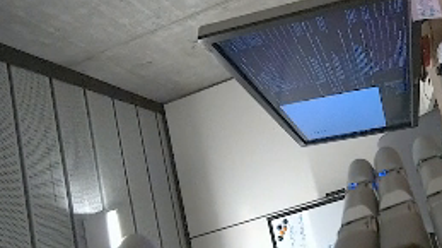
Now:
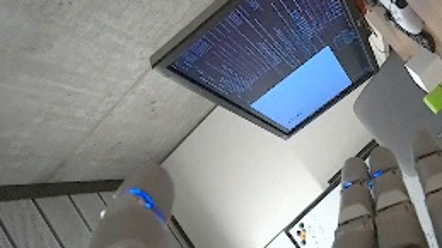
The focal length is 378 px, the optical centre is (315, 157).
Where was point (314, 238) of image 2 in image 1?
[292, 239]
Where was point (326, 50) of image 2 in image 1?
[374, 90]
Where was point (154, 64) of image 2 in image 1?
[202, 33]
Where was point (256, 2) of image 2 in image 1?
[324, 24]
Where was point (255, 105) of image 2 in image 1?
[285, 107]
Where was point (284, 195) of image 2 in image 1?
[281, 185]
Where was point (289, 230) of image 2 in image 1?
[272, 220]
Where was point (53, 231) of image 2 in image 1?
[57, 120]
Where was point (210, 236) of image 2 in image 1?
[198, 188]
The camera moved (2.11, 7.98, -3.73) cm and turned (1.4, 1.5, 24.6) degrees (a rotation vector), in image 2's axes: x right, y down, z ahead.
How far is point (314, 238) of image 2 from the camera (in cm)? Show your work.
Match in image 1: (292, 239)
Lens distortion: small, but non-square pixels can throw off triangulation
Estimated depth ≈ 212.2 cm
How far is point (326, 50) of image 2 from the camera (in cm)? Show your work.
Match in image 1: (374, 90)
Lens distortion: small, but non-square pixels can throw off triangulation
Estimated depth ≈ 95.0 cm
